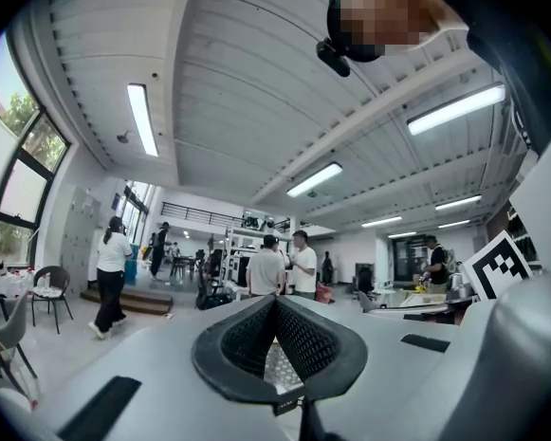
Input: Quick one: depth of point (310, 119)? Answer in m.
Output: 1.5 metres
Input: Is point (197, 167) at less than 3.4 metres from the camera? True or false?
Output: true
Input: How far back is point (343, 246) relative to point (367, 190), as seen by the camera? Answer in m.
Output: 2.8 metres
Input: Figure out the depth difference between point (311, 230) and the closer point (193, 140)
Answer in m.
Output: 3.9 metres
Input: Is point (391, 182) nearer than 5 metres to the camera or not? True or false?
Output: true
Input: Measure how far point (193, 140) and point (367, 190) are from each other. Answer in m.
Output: 3.5 metres
